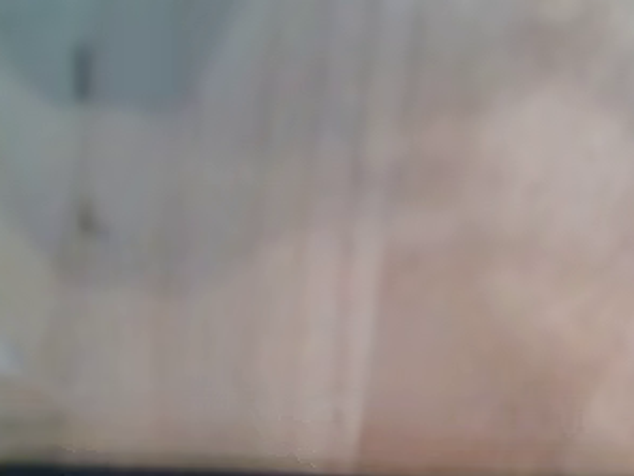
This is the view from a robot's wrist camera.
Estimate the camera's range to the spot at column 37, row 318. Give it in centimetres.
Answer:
Looks like 11.7 centimetres.
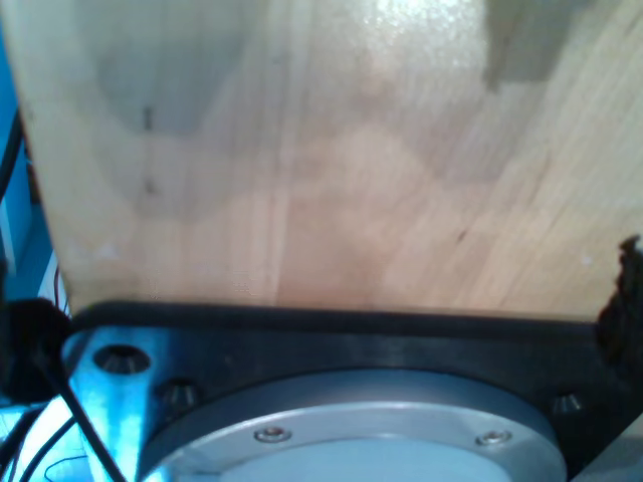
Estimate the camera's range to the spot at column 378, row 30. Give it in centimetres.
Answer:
Looks like 8.8 centimetres.
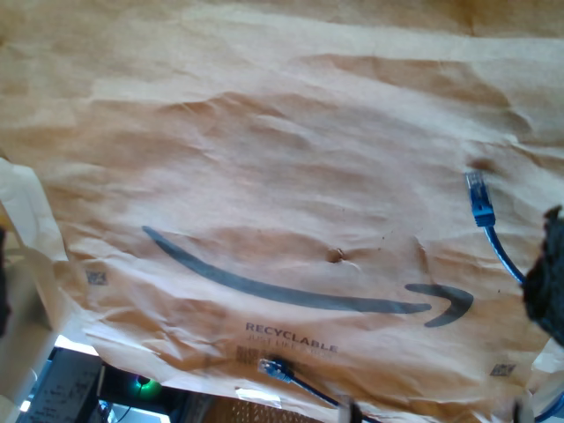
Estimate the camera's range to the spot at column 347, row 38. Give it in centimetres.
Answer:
Looks like 25.5 centimetres.
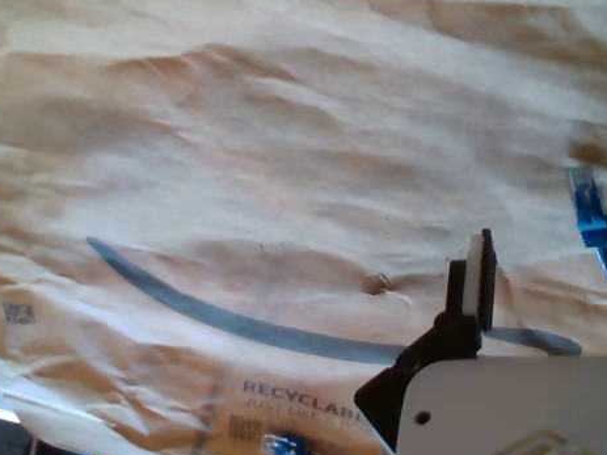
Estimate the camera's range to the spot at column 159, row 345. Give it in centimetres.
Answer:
Looks like 51.3 centimetres.
